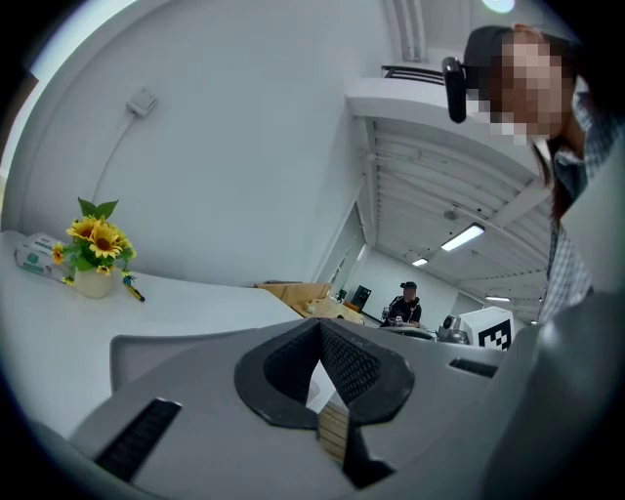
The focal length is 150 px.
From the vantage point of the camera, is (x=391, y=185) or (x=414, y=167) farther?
(x=391, y=185)

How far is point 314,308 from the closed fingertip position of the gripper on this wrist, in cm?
169.2

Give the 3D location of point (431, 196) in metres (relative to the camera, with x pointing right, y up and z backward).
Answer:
(1.744, 0.774, -1.798)

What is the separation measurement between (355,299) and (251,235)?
14.868ft

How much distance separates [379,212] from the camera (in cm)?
312.4

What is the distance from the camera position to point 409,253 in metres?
4.06

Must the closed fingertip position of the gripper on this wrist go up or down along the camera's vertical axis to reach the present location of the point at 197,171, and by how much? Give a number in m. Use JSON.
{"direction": "up", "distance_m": 0.356}

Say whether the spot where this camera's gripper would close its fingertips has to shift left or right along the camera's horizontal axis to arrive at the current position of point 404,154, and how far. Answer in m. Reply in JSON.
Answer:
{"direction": "right", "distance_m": 1.093}

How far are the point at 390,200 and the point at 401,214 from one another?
17.28 inches

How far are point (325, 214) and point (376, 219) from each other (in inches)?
92.64

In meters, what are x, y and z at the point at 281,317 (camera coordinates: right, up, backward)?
(-0.145, -0.308, -0.607)

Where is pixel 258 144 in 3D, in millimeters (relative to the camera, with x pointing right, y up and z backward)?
(-274, 510, -604)

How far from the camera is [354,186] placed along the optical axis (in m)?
1.81

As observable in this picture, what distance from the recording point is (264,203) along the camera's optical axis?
80.4 cm

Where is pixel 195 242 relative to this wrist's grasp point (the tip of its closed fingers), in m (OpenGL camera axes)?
(-0.537, 0.079, -0.442)

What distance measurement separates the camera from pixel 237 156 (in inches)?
21.89

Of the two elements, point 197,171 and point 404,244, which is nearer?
point 197,171

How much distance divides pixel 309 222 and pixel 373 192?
1.60 meters

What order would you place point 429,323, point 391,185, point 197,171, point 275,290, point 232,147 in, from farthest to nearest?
1. point 429,323
2. point 391,185
3. point 275,290
4. point 232,147
5. point 197,171

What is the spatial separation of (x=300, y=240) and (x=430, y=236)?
120.80 inches

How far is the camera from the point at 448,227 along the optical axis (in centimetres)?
209.2

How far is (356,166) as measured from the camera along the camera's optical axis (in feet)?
5.38

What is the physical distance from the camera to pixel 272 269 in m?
1.11

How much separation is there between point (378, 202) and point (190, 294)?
314.6cm

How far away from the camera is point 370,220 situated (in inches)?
129.88

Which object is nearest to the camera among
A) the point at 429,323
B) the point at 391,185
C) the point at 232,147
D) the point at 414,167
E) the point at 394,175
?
the point at 232,147

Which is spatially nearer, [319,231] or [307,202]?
[307,202]
